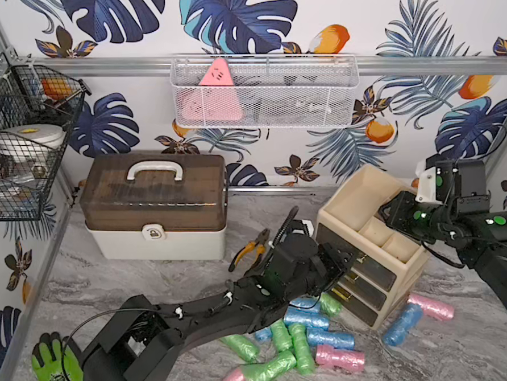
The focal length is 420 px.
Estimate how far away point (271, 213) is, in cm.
118.8
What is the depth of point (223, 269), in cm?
106.4
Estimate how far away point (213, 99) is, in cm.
90.8
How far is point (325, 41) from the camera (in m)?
0.93
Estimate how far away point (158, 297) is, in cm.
102.1
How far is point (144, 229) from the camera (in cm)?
95.5
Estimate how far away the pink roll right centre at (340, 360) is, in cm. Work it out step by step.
Actual span ≈ 10.7 cm
Edge pixels: (314, 355), (365, 364)
Apparent span = √((365 - 314)² + (364 - 355)²) = 52 px
Distance = focal length × actual span / apparent span = 420 × 10.7 / 52 = 86.4 cm
